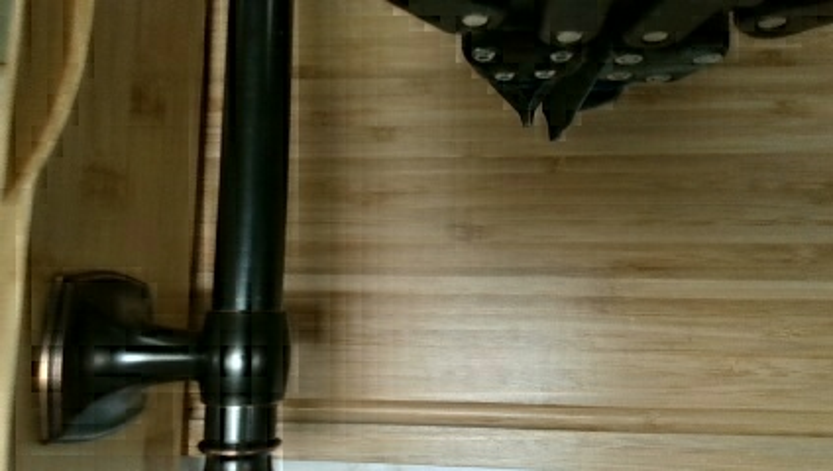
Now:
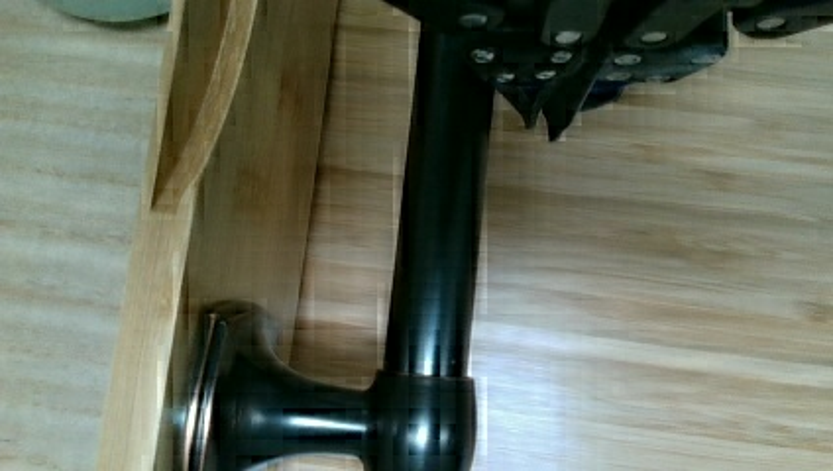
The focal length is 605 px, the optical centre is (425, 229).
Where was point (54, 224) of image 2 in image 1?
out of view
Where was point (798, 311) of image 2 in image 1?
[446, 232]
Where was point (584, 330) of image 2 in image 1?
hidden
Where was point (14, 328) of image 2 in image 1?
out of view
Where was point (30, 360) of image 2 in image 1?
out of view
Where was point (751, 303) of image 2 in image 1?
[407, 230]
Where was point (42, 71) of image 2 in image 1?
out of view
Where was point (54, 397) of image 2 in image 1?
out of view
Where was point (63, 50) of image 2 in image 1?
out of view
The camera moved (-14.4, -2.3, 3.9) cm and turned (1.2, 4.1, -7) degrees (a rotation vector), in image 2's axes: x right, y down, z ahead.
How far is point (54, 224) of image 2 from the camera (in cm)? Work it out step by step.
Match in image 1: out of view, so can't triangulate
Depth ~ 21.9 cm
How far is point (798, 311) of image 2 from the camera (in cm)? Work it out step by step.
Match in image 1: (446, 232)
Lens distortion: small
Corrected for the turn = (446, 232) rotated by (-1.2, -4.1, 7) degrees = (401, 245)
Parallax in x = 401 - 798 = -397 px
Pixels from centre = 401 - 425 = -24 px
Depth = (focal length * move right - pixels from centre * move ahead) / parallax = (605 * (-14.4) - (-24) * 3.9) / (-397) = (-8712 - (-93.6)) / (-397) = -8618.4 / (-397) = 21.7 cm
